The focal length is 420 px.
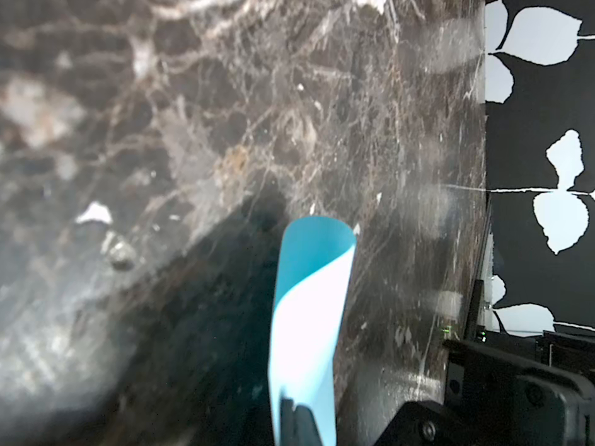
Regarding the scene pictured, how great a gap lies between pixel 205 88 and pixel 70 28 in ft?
0.09

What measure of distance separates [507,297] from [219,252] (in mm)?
832

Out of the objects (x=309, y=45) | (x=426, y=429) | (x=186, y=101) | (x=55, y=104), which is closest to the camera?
(x=55, y=104)

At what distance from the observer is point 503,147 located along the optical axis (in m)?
0.68

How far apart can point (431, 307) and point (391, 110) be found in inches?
6.33

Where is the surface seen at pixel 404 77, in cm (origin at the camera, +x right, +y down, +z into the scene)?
(5.4, -7.1, 21.3)

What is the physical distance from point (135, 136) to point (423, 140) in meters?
0.22

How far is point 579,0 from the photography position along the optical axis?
0.55 meters

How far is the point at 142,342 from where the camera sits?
7.5 centimetres

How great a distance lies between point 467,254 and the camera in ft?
1.57

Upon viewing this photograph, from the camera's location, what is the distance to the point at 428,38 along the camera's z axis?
10.03 inches

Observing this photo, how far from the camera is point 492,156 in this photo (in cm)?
69.6

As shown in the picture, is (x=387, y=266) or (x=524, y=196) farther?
(x=524, y=196)

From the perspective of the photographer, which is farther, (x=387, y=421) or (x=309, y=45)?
(x=387, y=421)

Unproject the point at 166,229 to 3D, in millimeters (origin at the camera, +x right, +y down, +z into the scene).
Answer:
(-24, 1, 77)

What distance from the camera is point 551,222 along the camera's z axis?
0.71 m

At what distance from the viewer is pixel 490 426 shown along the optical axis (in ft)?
0.59
